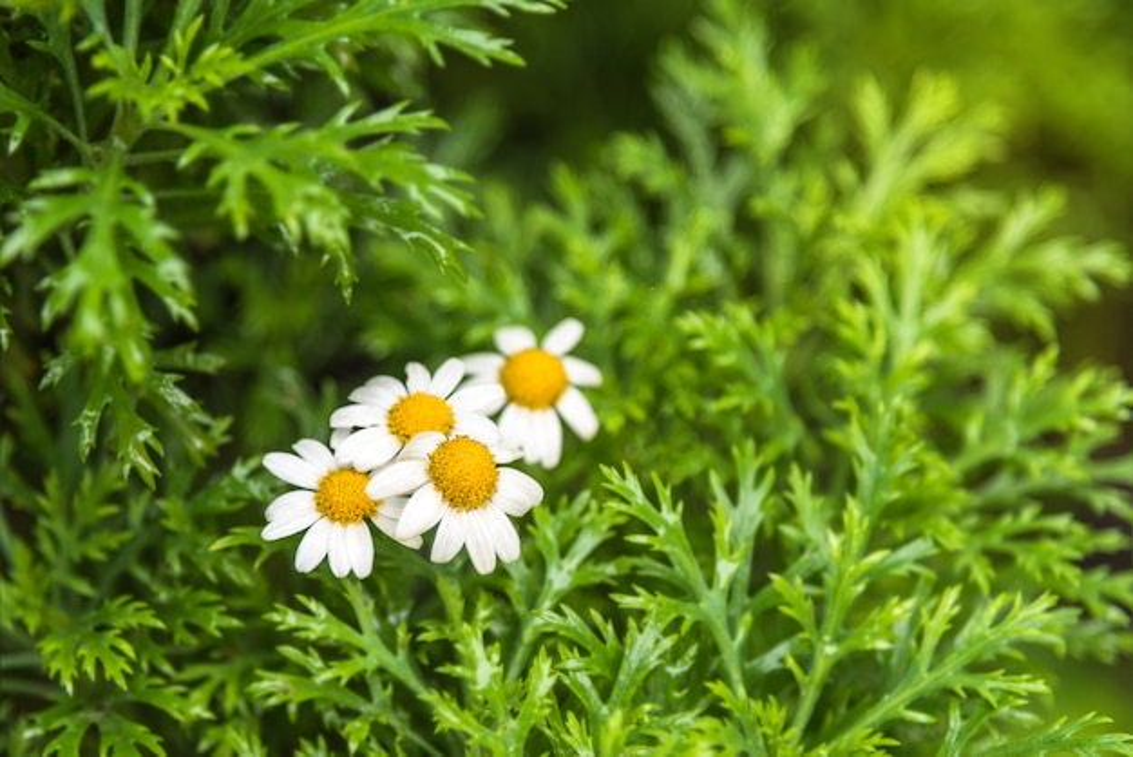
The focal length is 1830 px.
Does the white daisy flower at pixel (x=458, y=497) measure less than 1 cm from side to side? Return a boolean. False
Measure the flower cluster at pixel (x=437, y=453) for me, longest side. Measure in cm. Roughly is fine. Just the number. 6
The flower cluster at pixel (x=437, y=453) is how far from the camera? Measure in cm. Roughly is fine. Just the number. 28
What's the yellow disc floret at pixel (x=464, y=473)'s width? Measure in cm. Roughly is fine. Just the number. 1
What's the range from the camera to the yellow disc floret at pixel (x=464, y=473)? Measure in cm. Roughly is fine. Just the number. 28
